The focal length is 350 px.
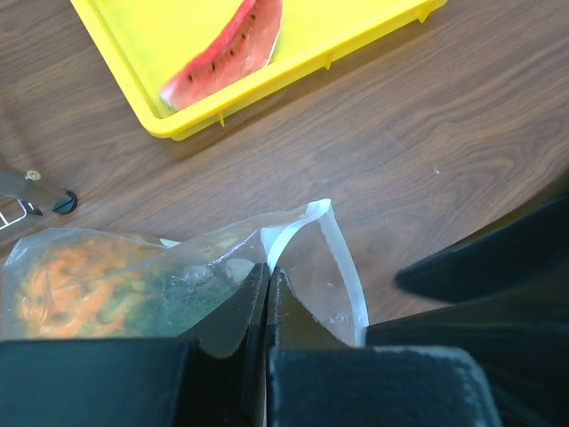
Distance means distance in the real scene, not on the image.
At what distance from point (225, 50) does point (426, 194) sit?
0.795 ft

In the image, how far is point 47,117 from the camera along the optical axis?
0.333 metres

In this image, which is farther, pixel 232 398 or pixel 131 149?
pixel 131 149

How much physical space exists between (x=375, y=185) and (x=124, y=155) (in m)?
0.250

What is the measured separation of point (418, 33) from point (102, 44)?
0.323 meters

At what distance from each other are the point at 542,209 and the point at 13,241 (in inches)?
15.53

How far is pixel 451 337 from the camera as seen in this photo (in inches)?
4.56

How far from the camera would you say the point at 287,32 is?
0.368 meters

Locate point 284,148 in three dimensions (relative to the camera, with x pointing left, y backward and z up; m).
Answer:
(0.005, -0.351, 0.069)

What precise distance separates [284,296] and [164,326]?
0.209 meters

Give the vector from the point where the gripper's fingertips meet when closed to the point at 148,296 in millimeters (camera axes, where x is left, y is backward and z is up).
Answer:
(109, -136, -42)

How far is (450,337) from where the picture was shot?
0.116 metres

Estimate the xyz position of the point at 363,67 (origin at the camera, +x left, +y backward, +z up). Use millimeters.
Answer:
(-79, -373, 161)

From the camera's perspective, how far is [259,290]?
0.110 meters

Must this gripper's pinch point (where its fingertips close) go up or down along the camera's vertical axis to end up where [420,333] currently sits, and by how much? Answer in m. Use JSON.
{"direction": "down", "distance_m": 0.019}

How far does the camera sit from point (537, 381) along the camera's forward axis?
0.101 metres

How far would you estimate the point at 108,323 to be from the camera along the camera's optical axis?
274 millimetres

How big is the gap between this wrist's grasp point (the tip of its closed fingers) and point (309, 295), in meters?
0.191

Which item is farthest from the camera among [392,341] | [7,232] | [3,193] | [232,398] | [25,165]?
[25,165]

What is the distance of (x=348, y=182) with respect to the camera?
13.86 inches

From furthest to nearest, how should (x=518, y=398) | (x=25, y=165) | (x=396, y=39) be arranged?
(x=396, y=39) → (x=25, y=165) → (x=518, y=398)

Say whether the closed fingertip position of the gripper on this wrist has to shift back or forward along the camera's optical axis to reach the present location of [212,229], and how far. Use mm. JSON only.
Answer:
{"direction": "forward", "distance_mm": 184}

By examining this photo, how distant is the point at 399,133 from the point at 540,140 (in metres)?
0.165

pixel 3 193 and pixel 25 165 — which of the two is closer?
pixel 3 193

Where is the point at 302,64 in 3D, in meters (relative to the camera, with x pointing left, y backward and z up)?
(-0.011, -0.302, 0.133)

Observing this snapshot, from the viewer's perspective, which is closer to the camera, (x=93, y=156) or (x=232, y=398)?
(x=232, y=398)

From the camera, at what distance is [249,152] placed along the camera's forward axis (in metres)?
0.347
